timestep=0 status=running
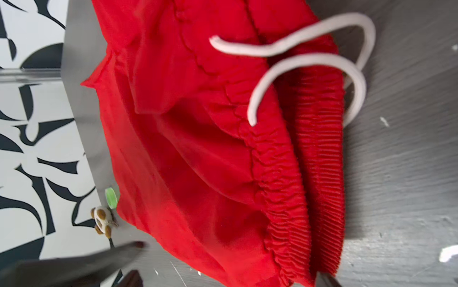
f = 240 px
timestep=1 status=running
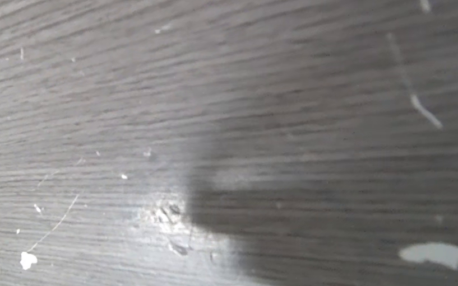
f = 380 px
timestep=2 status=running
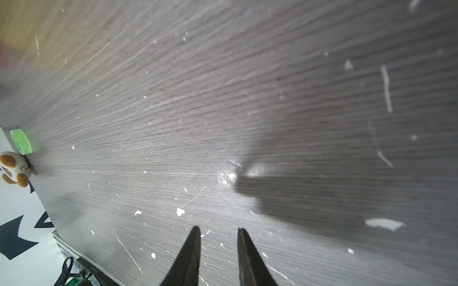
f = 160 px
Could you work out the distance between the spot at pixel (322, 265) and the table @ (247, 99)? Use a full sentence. The actual distance between the spot at pixel (322, 265) and the table @ (247, 99) is close to 10 cm.
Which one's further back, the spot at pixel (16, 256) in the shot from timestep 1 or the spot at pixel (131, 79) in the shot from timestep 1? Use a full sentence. Given the spot at pixel (16, 256) in the shot from timestep 1 and the spot at pixel (131, 79) in the shot from timestep 1, the farther one from the lens is the spot at pixel (16, 256) in the shot from timestep 1.
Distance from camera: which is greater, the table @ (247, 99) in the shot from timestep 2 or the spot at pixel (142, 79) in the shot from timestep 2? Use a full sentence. Given the table @ (247, 99) in the shot from timestep 2 and the spot at pixel (142, 79) in the shot from timestep 2, the farther one from the lens is the spot at pixel (142, 79) in the shot from timestep 2.
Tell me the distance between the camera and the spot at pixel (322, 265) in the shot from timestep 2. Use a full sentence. The distance from the camera to the spot at pixel (322, 265) in the shot from timestep 2 is 9 cm.
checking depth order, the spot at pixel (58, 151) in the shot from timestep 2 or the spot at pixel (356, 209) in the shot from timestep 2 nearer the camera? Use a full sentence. Of the spot at pixel (356, 209) in the shot from timestep 2 and the spot at pixel (58, 151) in the shot from timestep 2, the one nearer the lens is the spot at pixel (356, 209) in the shot from timestep 2.
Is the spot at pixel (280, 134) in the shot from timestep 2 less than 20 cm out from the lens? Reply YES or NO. YES
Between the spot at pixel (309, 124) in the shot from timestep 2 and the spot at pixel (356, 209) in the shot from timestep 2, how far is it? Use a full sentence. The vector from the spot at pixel (356, 209) in the shot from timestep 2 to the spot at pixel (309, 124) in the shot from timestep 2 has a length of 4 cm.
